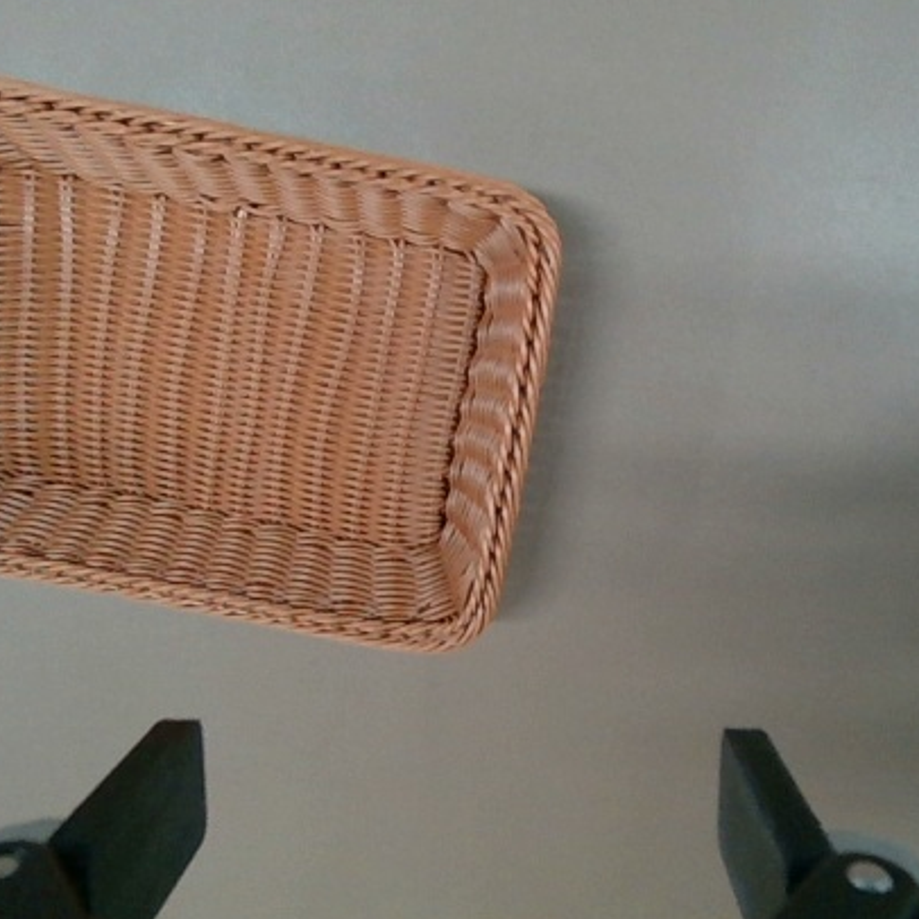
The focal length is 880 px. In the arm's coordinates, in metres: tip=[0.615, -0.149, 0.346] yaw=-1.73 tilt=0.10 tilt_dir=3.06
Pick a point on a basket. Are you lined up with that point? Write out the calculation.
Basket: pixel (512, 437)
Going straight down, the gripper lands at: (493, 458)
Error right in the picture ≈ 0.010 m
Error up in the picture ≈ 0.011 m
Picture right, in the arm's axes = (cos(yaw), sin(yaw)) = (cos(-1.73), sin(-1.73)) = (-0.159, -0.987)
Picture up, in the arm's axes = (-sin(yaw), cos(yaw)) = (0.987, -0.159)
Move = error right * picture right + error up * picture up = 0.010 * (-0.159, -0.987) + 0.011 * (0.987, -0.159) = (0.009, -0.012) m
New position = tip + move = (0.615, -0.149) + (0.009, -0.012) = (0.624, -0.161) m
Length of the move = sqrt(0.009^2 + (-0.012)^2) = 0.015 m
Lined up (within 0.02 m)? 0.015 < 0.02, so yes
